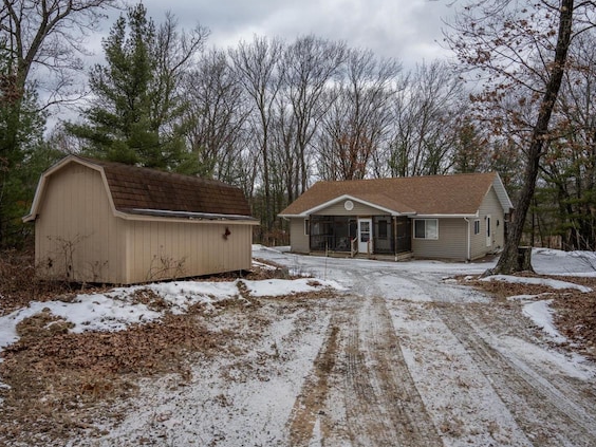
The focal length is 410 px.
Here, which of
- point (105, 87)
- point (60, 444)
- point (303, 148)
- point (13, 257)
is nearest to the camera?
point (60, 444)

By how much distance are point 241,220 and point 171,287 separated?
14.1ft

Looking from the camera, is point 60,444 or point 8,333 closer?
point 60,444

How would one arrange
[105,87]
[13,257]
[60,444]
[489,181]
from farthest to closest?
1. [489,181]
2. [105,87]
3. [13,257]
4. [60,444]

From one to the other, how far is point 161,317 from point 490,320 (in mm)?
5709

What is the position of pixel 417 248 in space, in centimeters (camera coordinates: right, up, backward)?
(644, -136, -2189)

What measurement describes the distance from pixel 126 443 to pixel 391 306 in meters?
6.28

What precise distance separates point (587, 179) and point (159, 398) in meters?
25.7

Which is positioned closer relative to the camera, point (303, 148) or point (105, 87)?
point (105, 87)

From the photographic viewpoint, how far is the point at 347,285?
11.6 m

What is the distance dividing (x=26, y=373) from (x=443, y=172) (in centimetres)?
3317

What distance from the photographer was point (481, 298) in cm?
942

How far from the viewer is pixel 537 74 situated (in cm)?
1105

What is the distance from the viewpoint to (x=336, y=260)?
20.2m

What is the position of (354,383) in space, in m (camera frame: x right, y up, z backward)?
(0.61, -1.72, -4.41)

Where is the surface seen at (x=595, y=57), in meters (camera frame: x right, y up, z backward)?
(15.31, 8.54, -20.89)

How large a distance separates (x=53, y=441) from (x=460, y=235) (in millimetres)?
20246

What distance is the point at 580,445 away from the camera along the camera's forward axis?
3.12 meters

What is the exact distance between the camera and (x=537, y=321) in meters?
6.94

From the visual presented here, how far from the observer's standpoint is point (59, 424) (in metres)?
3.35

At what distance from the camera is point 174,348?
17.8 ft

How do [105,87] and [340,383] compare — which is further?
[105,87]

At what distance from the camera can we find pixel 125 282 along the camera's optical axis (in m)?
8.60
